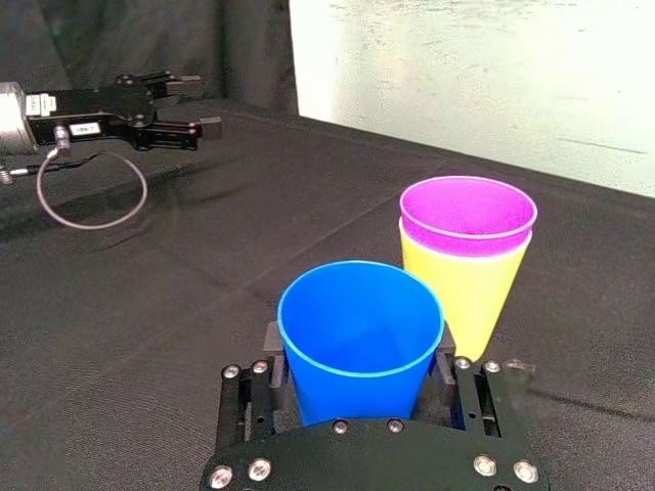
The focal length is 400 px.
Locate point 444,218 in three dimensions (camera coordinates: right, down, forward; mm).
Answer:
(65, -19, 230)

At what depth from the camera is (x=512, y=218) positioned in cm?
20.4

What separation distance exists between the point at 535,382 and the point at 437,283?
0.09m

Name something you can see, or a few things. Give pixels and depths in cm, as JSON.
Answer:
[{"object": "blue plastic cup", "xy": [358, 325], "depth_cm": 19.6}]

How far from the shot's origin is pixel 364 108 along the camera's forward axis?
0.92 meters

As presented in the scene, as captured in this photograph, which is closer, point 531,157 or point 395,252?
point 395,252

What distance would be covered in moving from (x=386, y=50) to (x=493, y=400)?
81.9 cm

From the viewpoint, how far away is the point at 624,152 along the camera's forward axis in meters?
0.59

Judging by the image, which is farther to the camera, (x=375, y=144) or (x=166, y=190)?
(x=375, y=144)

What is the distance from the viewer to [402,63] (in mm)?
804

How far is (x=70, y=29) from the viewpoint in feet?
2.16

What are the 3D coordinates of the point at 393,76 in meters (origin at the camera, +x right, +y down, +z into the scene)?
(0.128, -0.364, 0.830)

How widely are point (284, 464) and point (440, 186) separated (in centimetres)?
16.3

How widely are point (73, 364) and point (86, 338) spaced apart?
23 millimetres

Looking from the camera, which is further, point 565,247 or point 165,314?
point 565,247

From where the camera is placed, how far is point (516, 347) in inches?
9.35

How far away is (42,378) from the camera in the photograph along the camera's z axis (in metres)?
0.24

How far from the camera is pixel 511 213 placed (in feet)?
0.67
